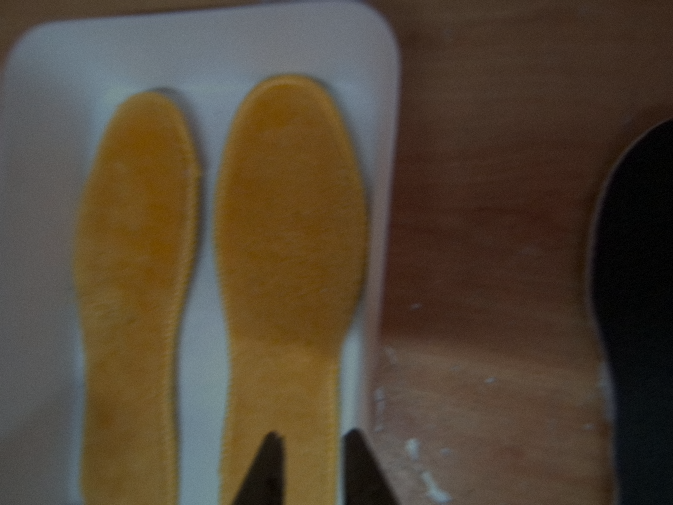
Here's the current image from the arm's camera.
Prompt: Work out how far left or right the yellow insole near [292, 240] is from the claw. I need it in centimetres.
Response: 1.1 cm to the left

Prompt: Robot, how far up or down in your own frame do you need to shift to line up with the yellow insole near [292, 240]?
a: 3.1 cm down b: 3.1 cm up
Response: b: 3.1 cm up

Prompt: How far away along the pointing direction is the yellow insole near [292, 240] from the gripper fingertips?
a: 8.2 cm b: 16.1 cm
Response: a: 8.2 cm

